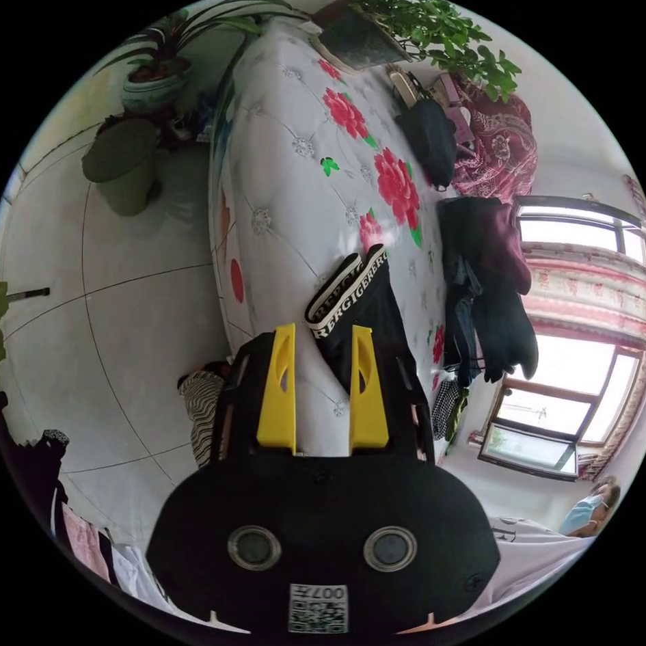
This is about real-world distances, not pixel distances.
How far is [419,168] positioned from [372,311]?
0.475 meters

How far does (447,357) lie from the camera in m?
0.640

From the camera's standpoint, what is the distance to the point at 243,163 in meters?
0.180

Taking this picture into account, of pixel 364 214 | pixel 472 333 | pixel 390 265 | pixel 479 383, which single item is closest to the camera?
pixel 364 214

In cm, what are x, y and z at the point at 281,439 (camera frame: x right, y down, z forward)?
(-1.5, 4.2, 6.0)

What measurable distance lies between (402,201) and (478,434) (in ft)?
8.498

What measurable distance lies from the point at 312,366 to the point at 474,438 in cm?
260.0

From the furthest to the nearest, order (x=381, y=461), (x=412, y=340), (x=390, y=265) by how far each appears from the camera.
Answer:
(x=412, y=340) > (x=390, y=265) > (x=381, y=461)

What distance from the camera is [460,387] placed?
0.619 metres

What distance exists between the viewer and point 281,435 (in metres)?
0.062

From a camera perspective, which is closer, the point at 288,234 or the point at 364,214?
the point at 288,234

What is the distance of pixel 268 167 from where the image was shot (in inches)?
6.55

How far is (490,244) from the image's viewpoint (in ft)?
1.296

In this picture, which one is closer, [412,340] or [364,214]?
[364,214]

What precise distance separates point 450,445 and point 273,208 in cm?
274.5

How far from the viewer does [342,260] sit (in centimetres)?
22.9

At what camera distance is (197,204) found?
2.129 feet

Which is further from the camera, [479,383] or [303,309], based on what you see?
[479,383]

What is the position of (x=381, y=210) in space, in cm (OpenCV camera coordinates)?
(9.8, -19.2, 28.5)

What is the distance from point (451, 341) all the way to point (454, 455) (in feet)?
6.859

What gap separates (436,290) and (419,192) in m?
0.278

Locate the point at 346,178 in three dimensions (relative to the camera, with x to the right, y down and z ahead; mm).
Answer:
(32, -202, 223)

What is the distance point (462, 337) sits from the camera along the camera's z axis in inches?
21.96
